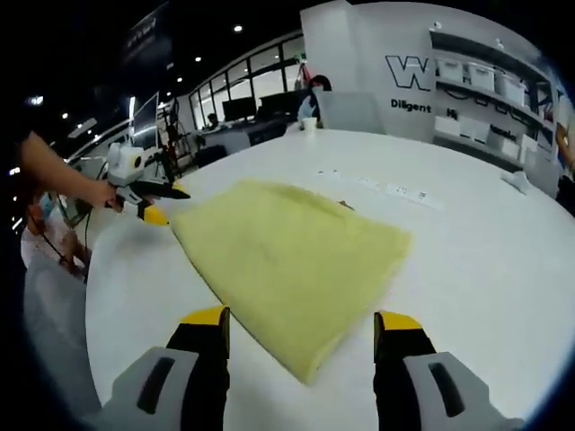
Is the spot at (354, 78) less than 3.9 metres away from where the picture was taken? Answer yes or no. yes
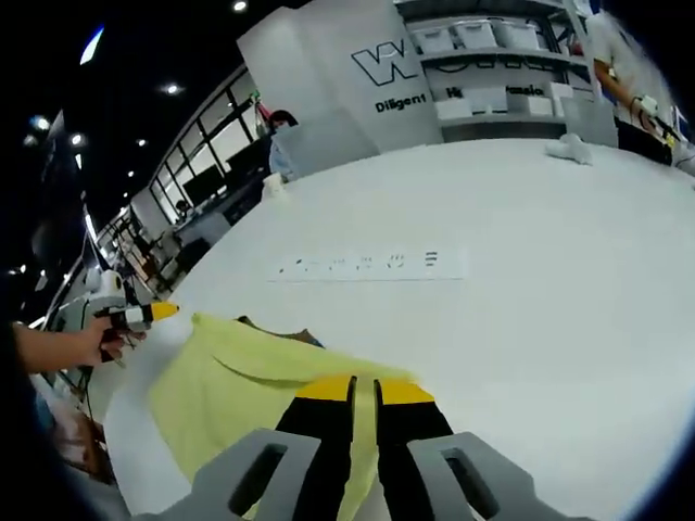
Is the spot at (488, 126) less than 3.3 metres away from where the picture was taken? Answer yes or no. yes
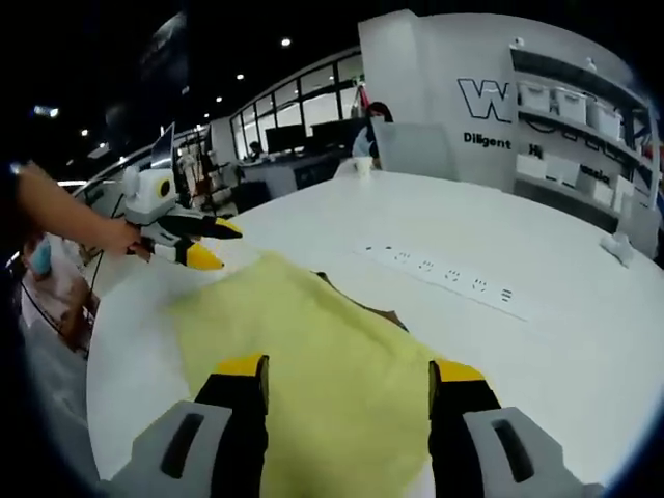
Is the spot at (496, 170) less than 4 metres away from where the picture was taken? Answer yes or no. yes
